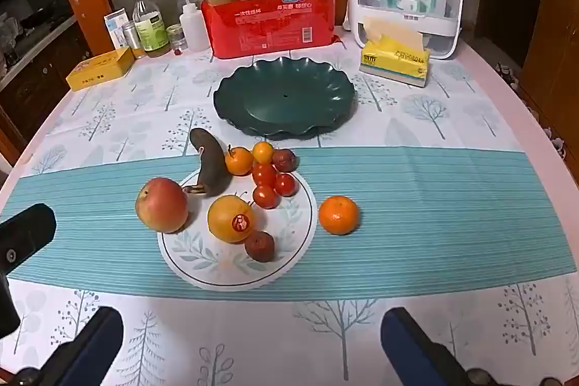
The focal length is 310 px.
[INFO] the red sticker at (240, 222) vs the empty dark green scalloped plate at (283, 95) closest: the red sticker
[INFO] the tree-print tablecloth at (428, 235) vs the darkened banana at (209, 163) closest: the tree-print tablecloth
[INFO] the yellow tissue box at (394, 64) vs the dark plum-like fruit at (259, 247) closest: the dark plum-like fruit
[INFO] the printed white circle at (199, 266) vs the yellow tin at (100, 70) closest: the printed white circle
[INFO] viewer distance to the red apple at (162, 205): 36.0 centimetres
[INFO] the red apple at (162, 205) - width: 6.6 centimetres
